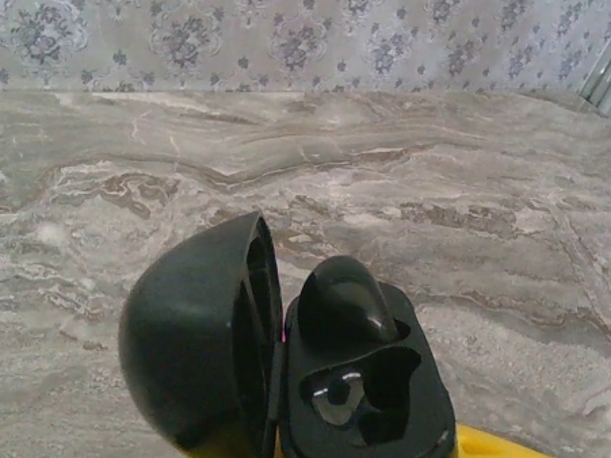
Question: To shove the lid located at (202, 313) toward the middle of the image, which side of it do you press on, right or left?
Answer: left

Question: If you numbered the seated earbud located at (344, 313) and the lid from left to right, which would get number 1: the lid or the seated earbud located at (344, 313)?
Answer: the lid

